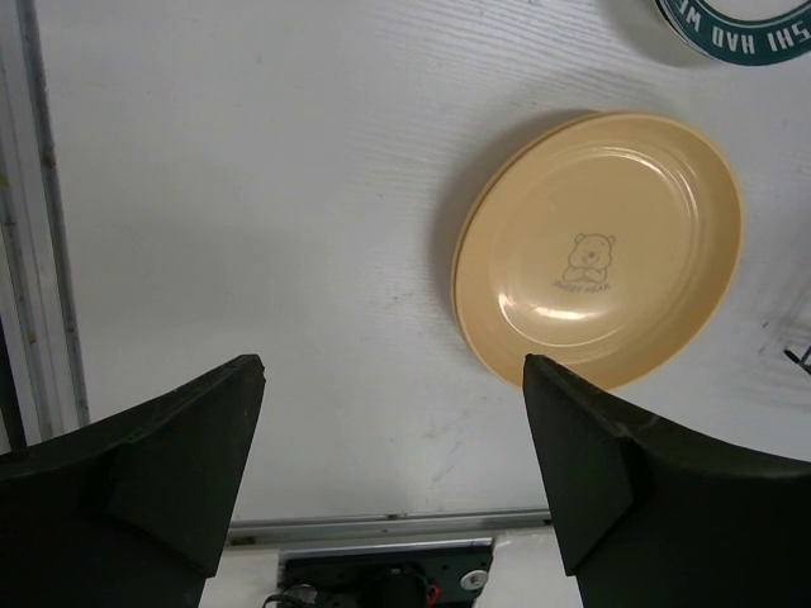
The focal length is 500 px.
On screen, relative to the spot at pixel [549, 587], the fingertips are higher.
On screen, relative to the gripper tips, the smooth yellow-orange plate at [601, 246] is higher.
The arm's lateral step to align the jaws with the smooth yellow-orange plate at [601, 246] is 14.2cm right.
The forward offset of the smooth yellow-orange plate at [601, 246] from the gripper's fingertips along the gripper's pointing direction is 17.3cm.
